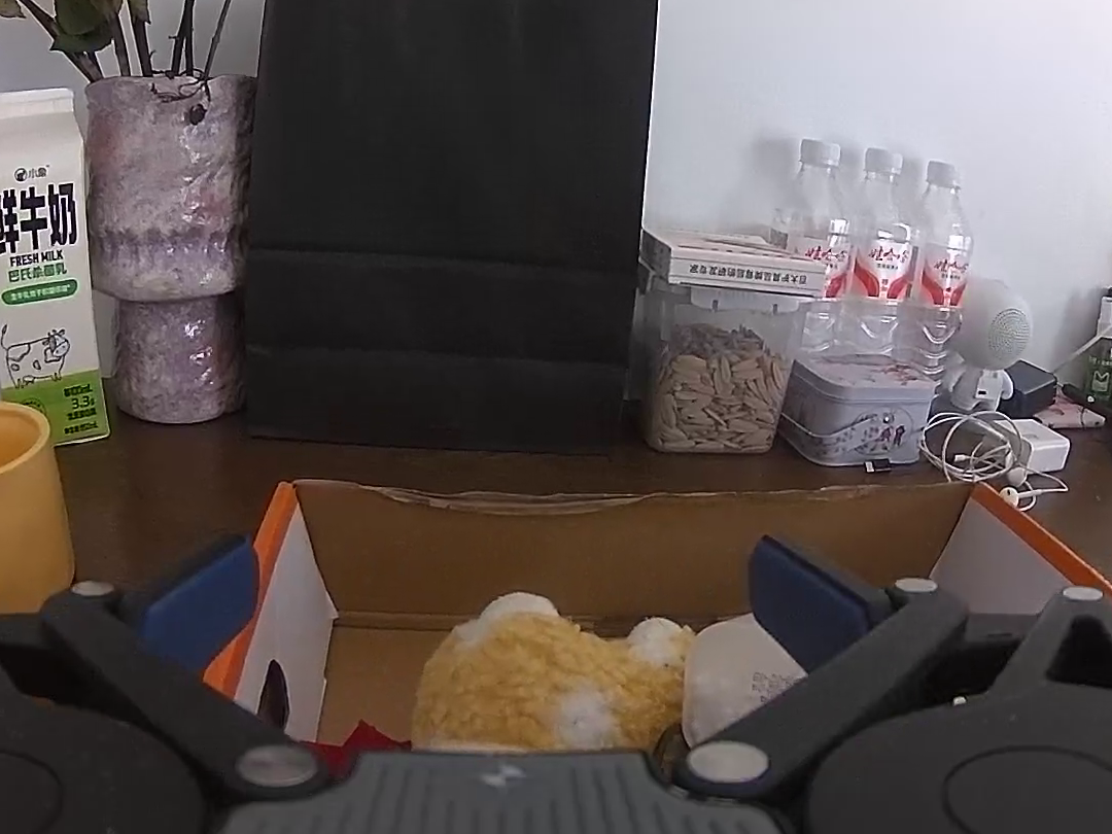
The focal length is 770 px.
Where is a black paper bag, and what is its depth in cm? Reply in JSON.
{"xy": [449, 201], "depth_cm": 47.7}
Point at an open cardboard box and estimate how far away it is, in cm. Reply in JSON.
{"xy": [614, 530], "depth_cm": 31.6}
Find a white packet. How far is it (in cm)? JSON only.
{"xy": [737, 680], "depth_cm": 18.2}
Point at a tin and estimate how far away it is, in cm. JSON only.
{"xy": [861, 407], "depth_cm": 50.6}
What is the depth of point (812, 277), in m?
0.439
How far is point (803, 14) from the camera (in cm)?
55.3
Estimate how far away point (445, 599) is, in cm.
32.1
